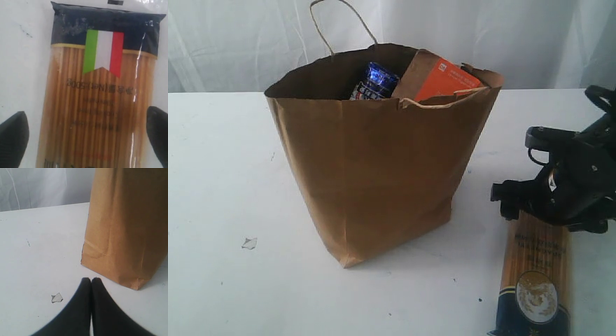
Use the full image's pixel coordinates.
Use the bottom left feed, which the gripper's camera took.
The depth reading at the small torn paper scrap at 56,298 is thirteen inches.
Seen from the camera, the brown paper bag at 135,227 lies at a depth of eleven inches.
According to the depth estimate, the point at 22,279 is fourteen inches from the camera.
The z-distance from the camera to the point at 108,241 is twelve inches.
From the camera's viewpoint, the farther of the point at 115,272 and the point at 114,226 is the point at 115,272.
